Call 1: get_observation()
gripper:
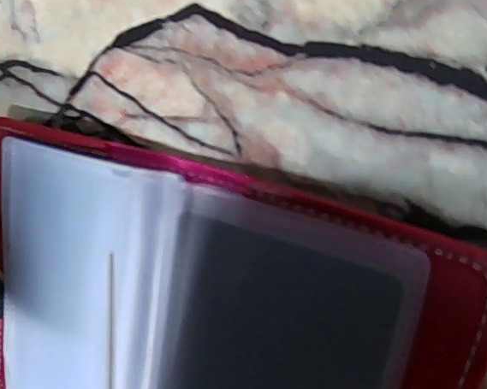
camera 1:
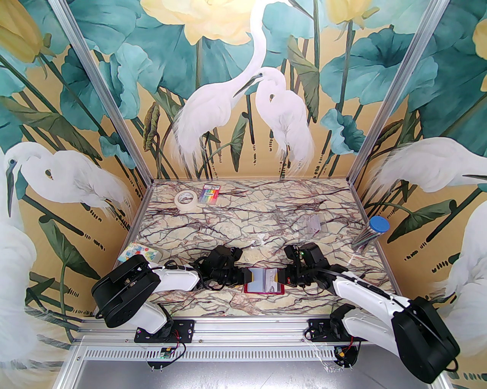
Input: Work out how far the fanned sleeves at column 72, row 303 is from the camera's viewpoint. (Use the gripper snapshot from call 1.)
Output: 149 mm
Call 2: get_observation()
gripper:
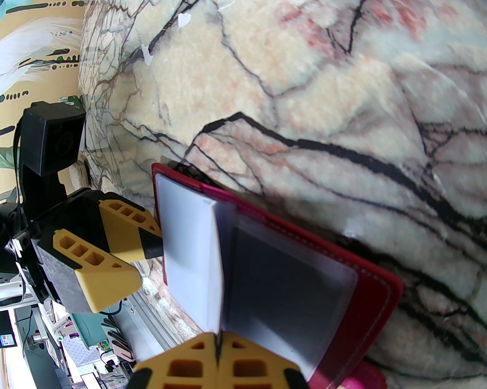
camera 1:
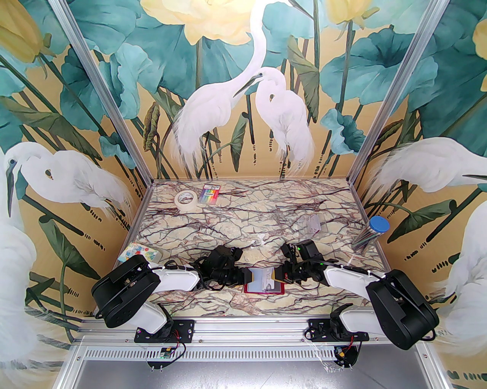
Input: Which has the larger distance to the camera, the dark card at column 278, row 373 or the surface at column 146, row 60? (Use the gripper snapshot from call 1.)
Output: the surface at column 146, row 60
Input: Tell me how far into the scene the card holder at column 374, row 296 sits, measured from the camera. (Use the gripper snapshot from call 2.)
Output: 60 mm
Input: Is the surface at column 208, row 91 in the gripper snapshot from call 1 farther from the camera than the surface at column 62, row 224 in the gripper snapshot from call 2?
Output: no
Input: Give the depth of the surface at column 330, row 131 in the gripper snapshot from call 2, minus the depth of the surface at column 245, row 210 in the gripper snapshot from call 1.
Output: -43 mm
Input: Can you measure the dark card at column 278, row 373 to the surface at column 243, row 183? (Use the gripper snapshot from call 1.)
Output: 39 mm
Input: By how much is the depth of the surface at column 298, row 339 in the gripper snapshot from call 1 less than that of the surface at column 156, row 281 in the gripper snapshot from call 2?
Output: 126 mm
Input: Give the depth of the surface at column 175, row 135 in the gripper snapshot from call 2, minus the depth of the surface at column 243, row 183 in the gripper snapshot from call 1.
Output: 30 mm
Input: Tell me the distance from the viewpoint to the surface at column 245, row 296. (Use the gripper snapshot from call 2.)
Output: 108 mm
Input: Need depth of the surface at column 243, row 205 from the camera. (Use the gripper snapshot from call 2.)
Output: 107 mm
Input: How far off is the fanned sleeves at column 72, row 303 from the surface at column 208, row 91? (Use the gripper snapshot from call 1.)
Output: 69 mm
